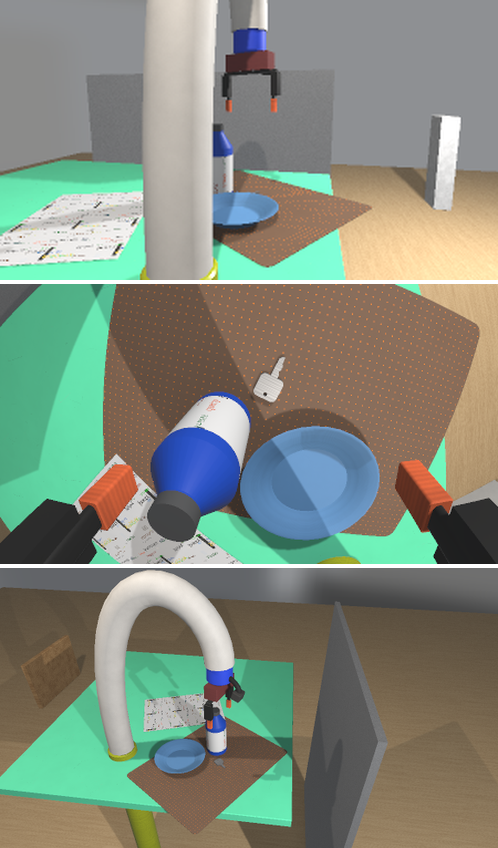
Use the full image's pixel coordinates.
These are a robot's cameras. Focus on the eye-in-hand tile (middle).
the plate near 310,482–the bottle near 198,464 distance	0.180 metres
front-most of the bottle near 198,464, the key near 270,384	the bottle
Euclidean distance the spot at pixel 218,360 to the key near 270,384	0.058 metres
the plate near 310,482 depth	0.310 metres
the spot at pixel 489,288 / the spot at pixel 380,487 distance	1.392 metres
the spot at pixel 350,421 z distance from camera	0.281 metres
